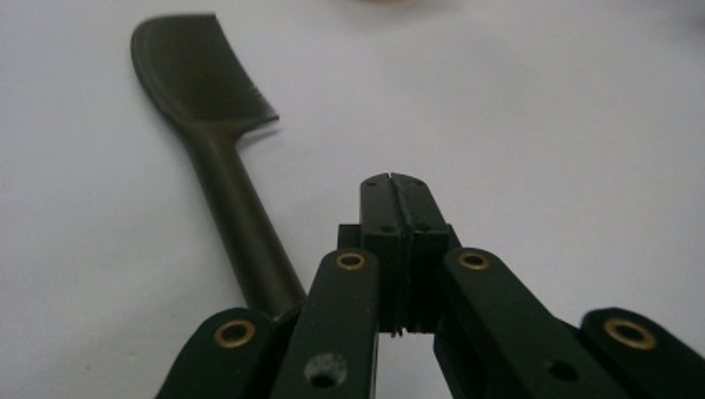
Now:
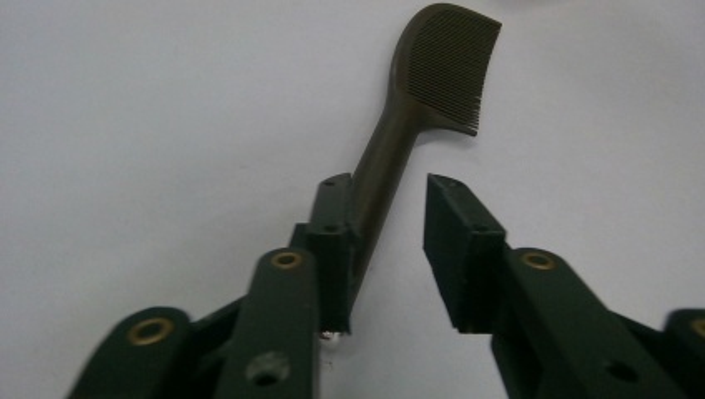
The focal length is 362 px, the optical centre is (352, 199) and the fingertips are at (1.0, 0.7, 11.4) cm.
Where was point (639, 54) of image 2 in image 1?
[481, 70]
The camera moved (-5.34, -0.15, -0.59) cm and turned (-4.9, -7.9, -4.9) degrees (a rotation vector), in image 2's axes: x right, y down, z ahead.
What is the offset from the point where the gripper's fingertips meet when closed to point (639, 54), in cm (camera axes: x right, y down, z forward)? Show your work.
Match in image 1: (481, 70)
Lens distortion: small
Corrected for the turn = (481, 70) rotated by (4.9, 7.9, 4.9) degrees = (560, 39)
Disparity in x = 560 - 639 = -79 px
Pixels from centre = 560 - 352 = 208 px
Depth = (focal length * move right - pixels from centre * move ahead) / disparity = (362 * (-5.34) - 208 * (-0.59)) / (-79) = (-1933.08 - (-122.72)) / (-79) = -1810.36 / (-79) = 22.9 cm
Right of the camera ≈ 18.3 cm
Down from the camera ≈ -9.3 cm
Offset = (right, down, depth) - fingertips = (18.3, -9.3, 22.9) - (1.0, 0.7, 11.4) = (17.3, -10.0, 11.5) cm
Between the fingers? no
